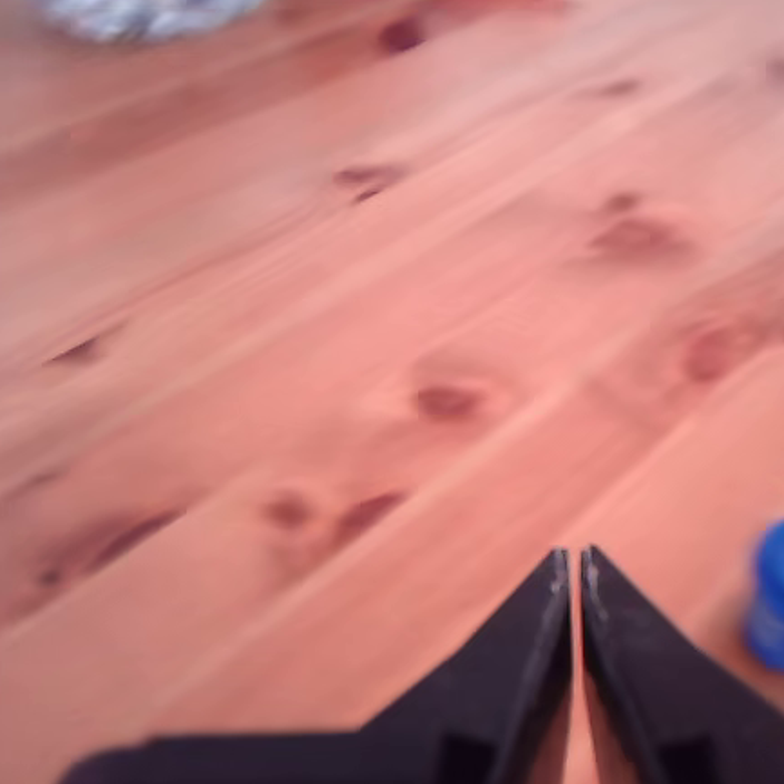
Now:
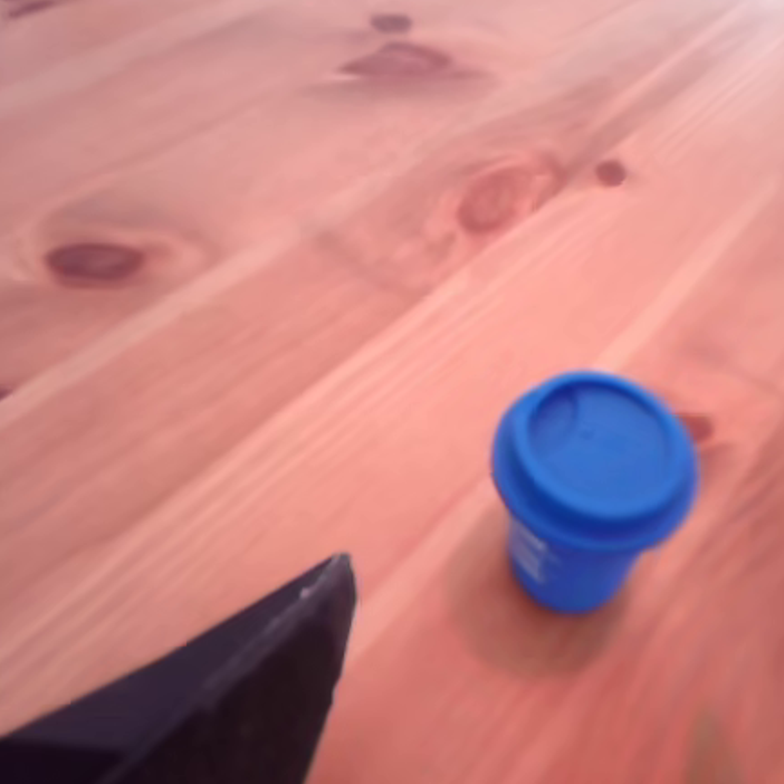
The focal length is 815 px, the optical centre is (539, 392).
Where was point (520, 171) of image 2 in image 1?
[728, 330]
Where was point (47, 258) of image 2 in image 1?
[412, 400]
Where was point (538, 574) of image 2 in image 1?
[776, 646]
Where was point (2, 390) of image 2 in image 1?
[403, 495]
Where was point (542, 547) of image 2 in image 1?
[783, 630]
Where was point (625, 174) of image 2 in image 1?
out of view
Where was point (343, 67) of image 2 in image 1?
[590, 243]
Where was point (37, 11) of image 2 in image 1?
[370, 198]
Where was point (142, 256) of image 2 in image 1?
[474, 398]
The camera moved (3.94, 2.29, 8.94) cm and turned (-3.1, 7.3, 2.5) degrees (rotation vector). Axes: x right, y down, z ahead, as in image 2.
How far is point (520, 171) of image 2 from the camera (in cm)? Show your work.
In image 1: (728, 330)
Lens distortion: small
With the camera's turn undone = (728, 330) rotated by (3.1, -7.3, -2.5) degrees = (618, 281)
Shift in y = 281 − 171 = 110 px
Pixels from centre = 281 − 392 = -111 px
Depth = (focal length × move down − pixels from centre × move ahead) ÷ shift = (815 × 2.29 − (-111) × 8.94) ÷ 110 = (1866.35 − (-992.34)) ÷ 110 = 2858.69 ÷ 110 = 26.0 cm
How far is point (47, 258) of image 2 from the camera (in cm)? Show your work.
In image 1: (412, 400)
Lens distortion: small
With the camera's turn undone = (412, 400) rotated by (3.1, -7.3, -2.5) degrees = (302, 363)
Shift in x = 302 − 47 = 255 px
Pixels from centre = 302 − 539 = -237 px
Depth = (focal length × move right − pixels from centre × move ahead) ÷ shift = (815 × 3.94 − (-237) × 8.94) ÷ 255 = (3211.1 − (-2118.78)) ÷ 255 = 5329.88 ÷ 255 = 20.9 cm
